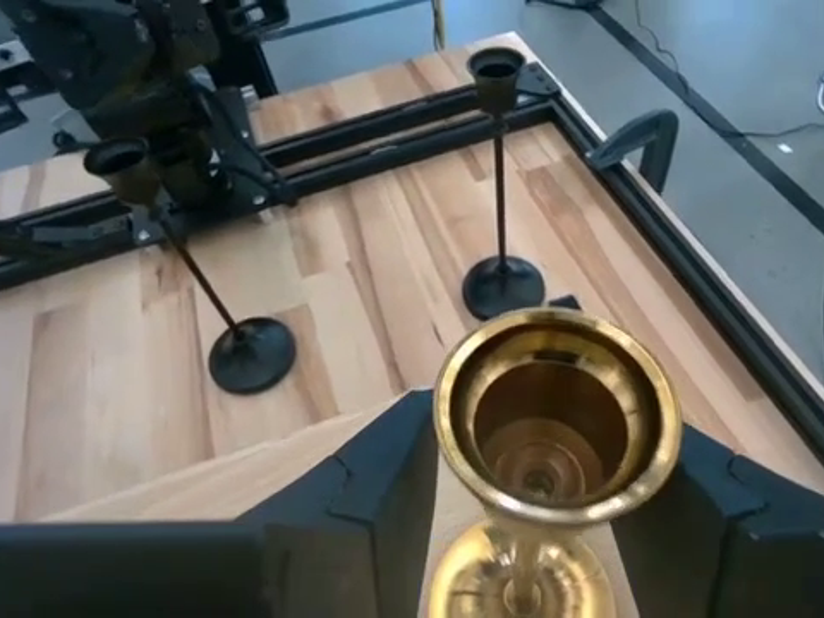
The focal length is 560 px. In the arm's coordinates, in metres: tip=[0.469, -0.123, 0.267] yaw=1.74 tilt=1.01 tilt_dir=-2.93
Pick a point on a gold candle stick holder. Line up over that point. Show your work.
Gold candle stick holder: at (553, 421)
Going straight down, the gripper lands at: (523, 405)
Gap right in the image ~ 0.004 m
Gap up in the image ~ -0.011 m
Image right, in the arm's axes = (cos(yaw), sin(yaw)) = (cos(1.74), sin(1.74)) = (-0.168, 0.986)
Image up, in the arm's axes = (-sin(yaw), cos(yaw)) = (-0.986, -0.168)
Move = gap right * image right + gap up * image up = 0.004 * (-0.168, 0.986) + (-0.011) * (-0.986, -0.168) = (0.010, 0.006) m
Target = tip + move = (0.469, -0.123) + (0.010, 0.006) = (0.479, -0.117) m
Length of the move = sqrt(0.010**2 + 0.006**2) = 0.012 m
Already lined up (within 0.02 m)? 0.012 < 0.02, so yes
